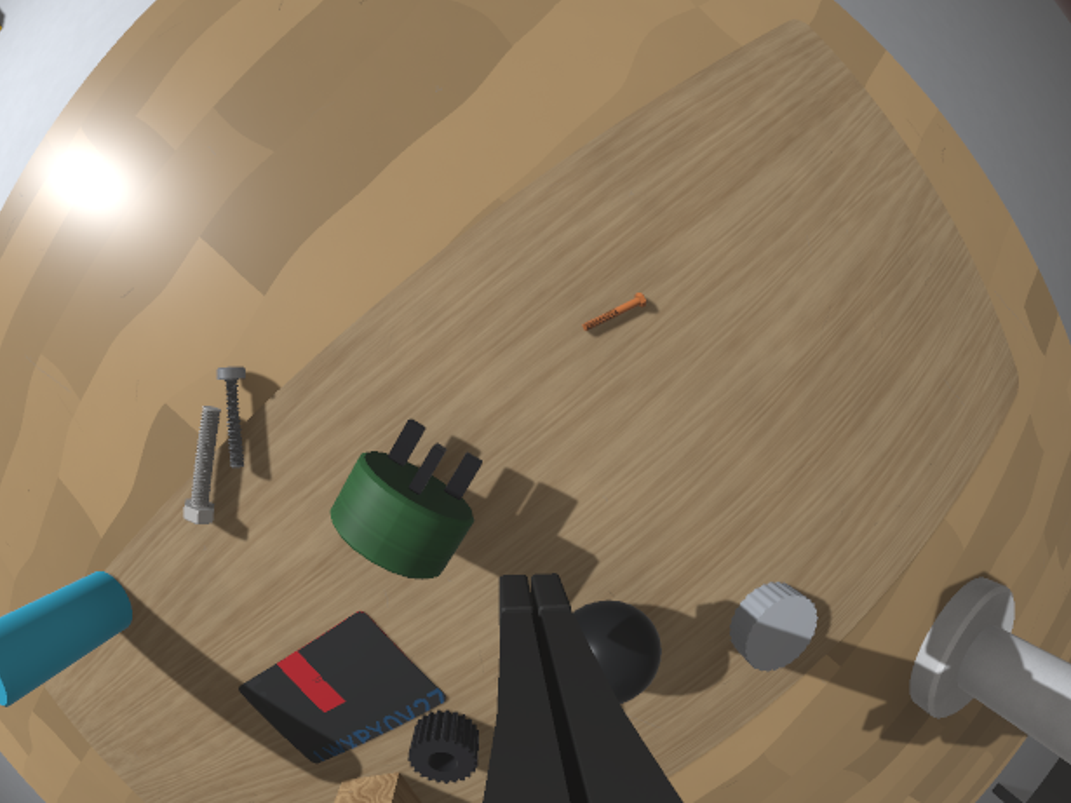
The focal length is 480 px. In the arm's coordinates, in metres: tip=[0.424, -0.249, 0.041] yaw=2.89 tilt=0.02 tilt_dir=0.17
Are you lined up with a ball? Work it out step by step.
Ball: pixel (622, 645)
Spot straight below the gripper: (519, 534)
Offset right in the picture ≈ 0.031 m
Offset up in the picture ≈ -0.028 m
Picture right, in the arm's axes = (cos(yaw), sin(yaw)) = (cos(2.89), sin(2.89)) = (-0.969, 0.249)
Picture up, in the arm's axes = (-sin(yaw), cos(yaw)) = (-0.249, -0.969)
Move = offset right × picture right + offset up × picture up = 0.031 × (-0.969, 0.249) + (-0.028) × (-0.249, -0.969) = (-0.023, 0.035) m
Target = tip + move = (0.424, -0.249) + (-0.023, 0.035) = (0.401, -0.214) m
Length of the move = √((-0.023)² + 0.035²) = 0.042 m
Lined up (within 0.02 m)? 0.042 ≥ 0.02, so no
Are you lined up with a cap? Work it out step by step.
Cap: pixel (774, 626)
Spot straight below the gripper: (519, 534)
Offset right in the picture ≈ 0.102 m
Offset up in the picture ≈ -0.043 m
Picture right, in the arm's axes = (cos(yaw), sin(yaw)) = (cos(2.89), sin(2.89)) = (-0.969, 0.249)
Picture up, in the arm's axes = (-sin(yaw), cos(yaw)) = (-0.249, -0.969)
Move = offset right × picture right + offset up × picture up = 0.102 × (-0.969, 0.249) + (-0.043) × (-0.249, -0.969) = (-0.088, 0.067) m
Target = tip + move = (0.424, -0.249) + (-0.088, 0.067) = (0.336, -0.182) m
Length of the move = √((-0.088)² + 0.067²) = 0.111 m
Lined up (within 0.02 m)? 0.111 ≥ 0.02, so no
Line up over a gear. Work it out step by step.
Gear: pixel (450, 739)
Spot straight below the gripper: (519, 534)
Offset right in the picture ≈ -0.027 m
Offset up in the picture ≈ -0.082 m
Picture right, in the arm's axes = (cos(yaw), sin(yaw)) = (cos(2.89), sin(2.89)) = (-0.969, 0.249)
Picture up, in the arm's axes = (-sin(yaw), cos(yaw)) = (-0.249, -0.969)
Move = offset right × picture right + offset up × picture up = -0.027 × (-0.969, 0.249) + (-0.082) × (-0.249, -0.969) = (0.047, 0.073) m
Target = tip + move = (0.424, -0.249) + (0.047, 0.073) = (0.471, -0.176) m
Length of the move = √(0.047² + 0.073²) = 0.087 m
Lined up already (within 0.02 m)? 0.087 ≥ 0.02, so no
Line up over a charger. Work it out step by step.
Charger: pixel (403, 511)
Spot straight below the gripper: (519, 534)
Offset right in the picture ≈ -0.034 m
Offset up in the picture ≈ 0.021 m
Picture right, in the arm's axes = (cos(yaw), sin(yaw)) = (cos(2.89), sin(2.89)) = (-0.969, 0.249)
Picture up, in the arm's axes = (-sin(yaw), cos(yaw)) = (-0.249, -0.969)
Move = offset right × picture right + offset up × picture up = -0.034 × (-0.969, 0.249) + 0.021 × (-0.249, -0.969) = (0.028, -0.029) m
Target = tip + move = (0.424, -0.249) + (0.028, -0.029) = (0.452, -0.278) m
Length of the move = √(0.028² + (-0.029)²) = 0.040 m
Lined up already (within 0.02 m)? 0.040 ≥ 0.02, so no
